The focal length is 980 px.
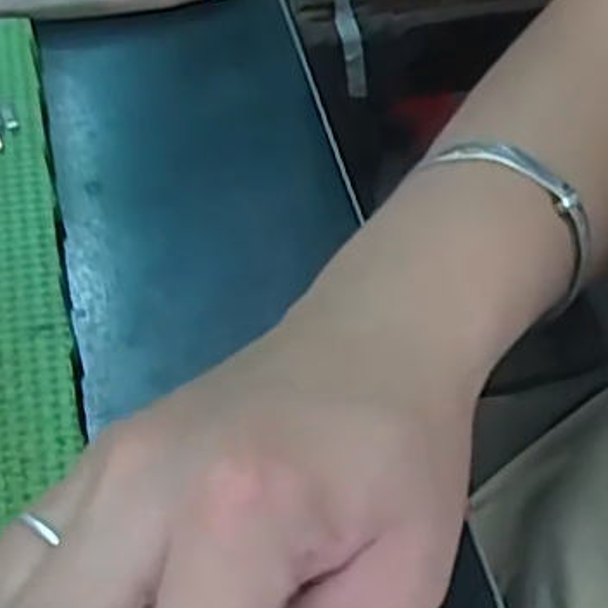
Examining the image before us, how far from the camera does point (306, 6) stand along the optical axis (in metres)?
0.41

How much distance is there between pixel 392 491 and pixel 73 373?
0.364ft

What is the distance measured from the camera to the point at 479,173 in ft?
0.82

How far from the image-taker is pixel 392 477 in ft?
0.61

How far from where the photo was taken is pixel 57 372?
262 millimetres

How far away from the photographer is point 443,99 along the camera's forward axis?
0.44 metres

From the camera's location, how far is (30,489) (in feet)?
0.79

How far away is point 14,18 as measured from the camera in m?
0.36

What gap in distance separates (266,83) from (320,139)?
3.5 centimetres

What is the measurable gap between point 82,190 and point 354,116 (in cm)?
15.7

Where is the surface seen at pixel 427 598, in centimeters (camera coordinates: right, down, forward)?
(2.5, 6.0, 19.4)

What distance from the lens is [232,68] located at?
35.5 cm

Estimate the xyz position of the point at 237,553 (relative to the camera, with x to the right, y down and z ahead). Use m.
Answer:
(-0.012, 0.044, 0.167)

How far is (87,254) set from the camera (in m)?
0.30

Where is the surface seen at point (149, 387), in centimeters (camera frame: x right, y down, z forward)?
(-4.3, 2.4, 26.9)
